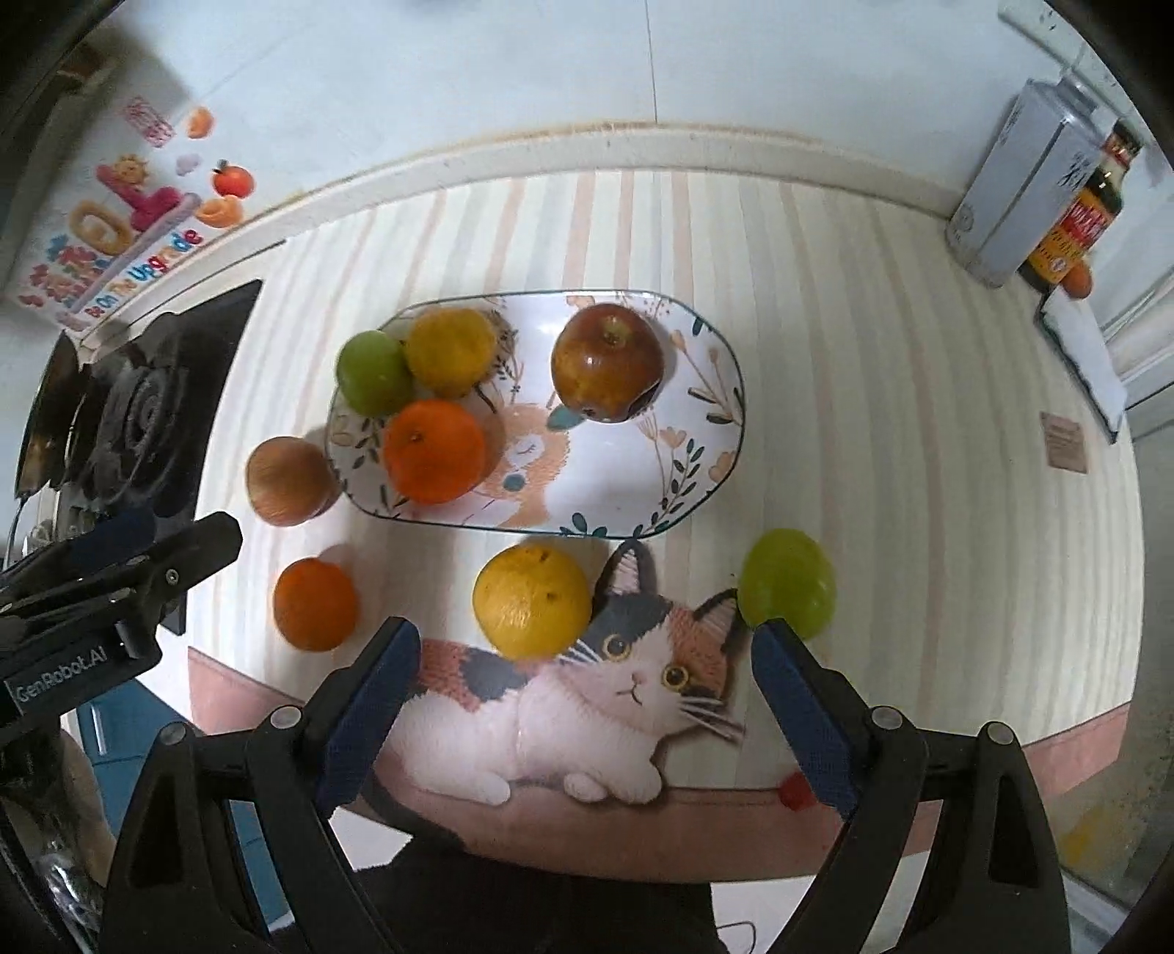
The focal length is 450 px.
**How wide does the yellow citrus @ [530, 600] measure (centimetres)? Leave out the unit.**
6.1

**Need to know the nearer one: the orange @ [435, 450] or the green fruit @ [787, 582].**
green fruit

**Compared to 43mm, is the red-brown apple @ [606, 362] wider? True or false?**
True

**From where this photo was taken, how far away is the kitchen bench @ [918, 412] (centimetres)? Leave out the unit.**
25.2

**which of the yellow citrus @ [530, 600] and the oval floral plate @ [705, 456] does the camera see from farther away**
oval floral plate

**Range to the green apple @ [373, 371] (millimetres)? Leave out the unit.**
255

